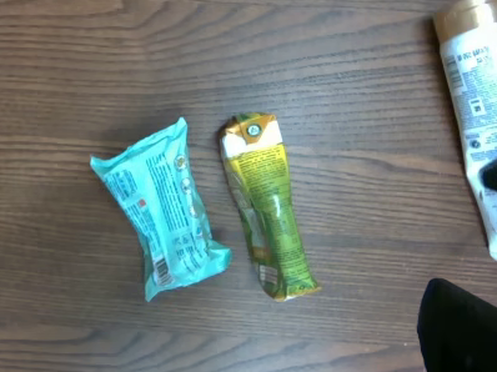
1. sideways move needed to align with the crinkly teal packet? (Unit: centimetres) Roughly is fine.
left by 3
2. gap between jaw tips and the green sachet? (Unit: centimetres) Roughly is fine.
20
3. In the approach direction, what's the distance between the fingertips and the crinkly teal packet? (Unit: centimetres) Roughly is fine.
19
